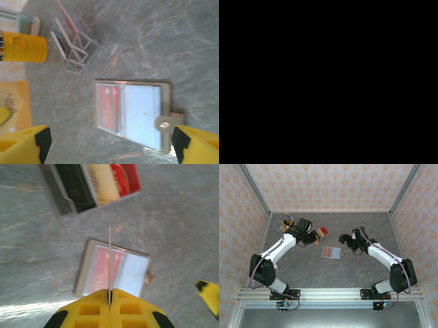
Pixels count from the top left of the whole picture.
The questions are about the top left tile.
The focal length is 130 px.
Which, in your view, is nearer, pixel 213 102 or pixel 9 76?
pixel 213 102

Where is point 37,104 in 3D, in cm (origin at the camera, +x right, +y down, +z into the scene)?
(-30.0, 9.7, 54.2)

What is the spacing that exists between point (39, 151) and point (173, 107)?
16.7cm

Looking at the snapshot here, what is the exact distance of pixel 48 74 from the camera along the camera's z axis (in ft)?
1.48

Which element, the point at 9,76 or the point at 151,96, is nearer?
the point at 151,96

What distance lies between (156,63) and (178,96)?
0.182ft

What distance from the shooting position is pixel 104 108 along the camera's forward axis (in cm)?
26.3

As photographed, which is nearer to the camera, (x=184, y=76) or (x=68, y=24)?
(x=184, y=76)

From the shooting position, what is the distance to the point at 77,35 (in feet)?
0.74

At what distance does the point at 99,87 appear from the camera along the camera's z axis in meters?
0.27

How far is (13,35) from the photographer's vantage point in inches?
14.80

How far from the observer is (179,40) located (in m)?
0.17

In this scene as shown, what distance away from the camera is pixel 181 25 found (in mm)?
170

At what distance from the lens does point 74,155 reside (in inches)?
14.61

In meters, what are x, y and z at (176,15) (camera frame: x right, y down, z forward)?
(0.086, -0.085, 0.173)

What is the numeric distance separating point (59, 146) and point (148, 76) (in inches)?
15.40
